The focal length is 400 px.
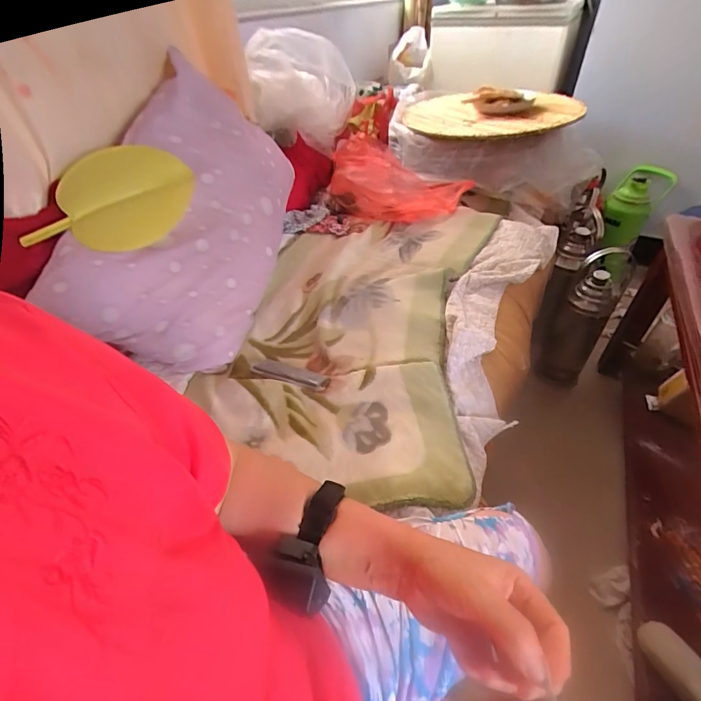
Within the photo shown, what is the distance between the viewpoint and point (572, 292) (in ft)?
3.498

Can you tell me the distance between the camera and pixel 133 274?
66.5 cm

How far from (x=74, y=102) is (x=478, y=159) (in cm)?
99.7

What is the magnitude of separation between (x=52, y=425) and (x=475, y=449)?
0.573 m

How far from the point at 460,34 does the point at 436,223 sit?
1187mm

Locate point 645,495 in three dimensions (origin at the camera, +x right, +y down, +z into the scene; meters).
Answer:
(0.629, 0.309, 0.858)

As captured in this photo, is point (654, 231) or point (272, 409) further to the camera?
point (654, 231)

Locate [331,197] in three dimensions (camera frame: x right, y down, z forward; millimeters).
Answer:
(-56, -443, 1167)

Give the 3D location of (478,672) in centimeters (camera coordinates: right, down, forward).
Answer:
(8.8, 22.1, 27.6)

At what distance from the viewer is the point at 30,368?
0.608 feet

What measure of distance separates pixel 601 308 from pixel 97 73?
4.182 ft

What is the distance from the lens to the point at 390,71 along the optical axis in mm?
1753

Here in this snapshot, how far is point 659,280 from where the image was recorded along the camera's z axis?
3.373ft

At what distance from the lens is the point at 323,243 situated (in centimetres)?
103.2

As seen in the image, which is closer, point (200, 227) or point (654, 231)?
point (200, 227)

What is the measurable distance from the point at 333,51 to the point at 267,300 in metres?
0.690

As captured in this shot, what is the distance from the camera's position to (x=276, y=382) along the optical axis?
0.721m

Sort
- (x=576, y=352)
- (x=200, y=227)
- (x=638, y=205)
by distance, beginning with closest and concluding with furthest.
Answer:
(x=200, y=227), (x=576, y=352), (x=638, y=205)

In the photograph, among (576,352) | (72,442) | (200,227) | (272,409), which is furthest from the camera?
(576,352)

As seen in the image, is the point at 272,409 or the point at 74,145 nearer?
the point at 272,409

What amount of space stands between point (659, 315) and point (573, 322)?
201mm

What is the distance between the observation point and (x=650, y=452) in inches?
35.97

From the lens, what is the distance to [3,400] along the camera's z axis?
6.89 inches
